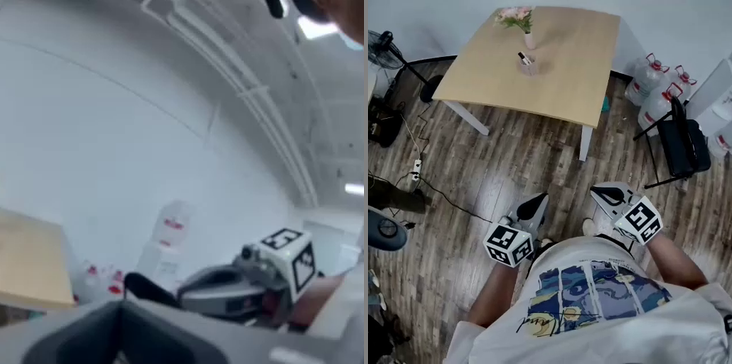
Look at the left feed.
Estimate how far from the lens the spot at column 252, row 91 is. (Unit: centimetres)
193.1 centimetres
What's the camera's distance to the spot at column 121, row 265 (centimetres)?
145.6 centimetres
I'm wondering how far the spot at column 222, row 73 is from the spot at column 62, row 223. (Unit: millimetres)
2194 millimetres
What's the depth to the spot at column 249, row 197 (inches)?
109.3 inches
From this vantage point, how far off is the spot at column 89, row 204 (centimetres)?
129.6 centimetres
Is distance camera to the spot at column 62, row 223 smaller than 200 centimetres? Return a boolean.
true
